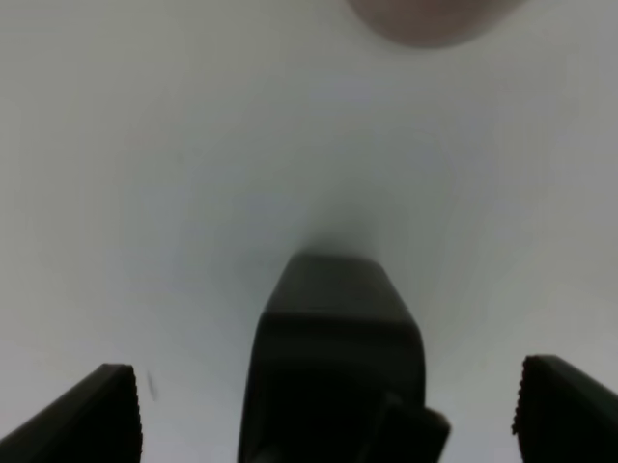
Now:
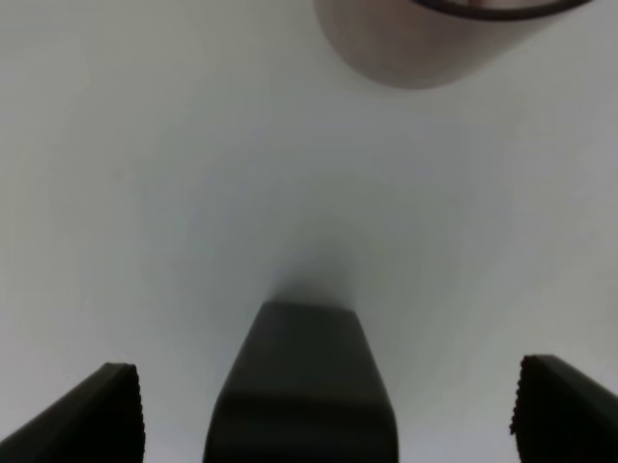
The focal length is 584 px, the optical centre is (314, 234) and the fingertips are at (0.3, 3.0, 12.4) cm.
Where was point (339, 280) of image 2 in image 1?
[363, 236]
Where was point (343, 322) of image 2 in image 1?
[368, 269]
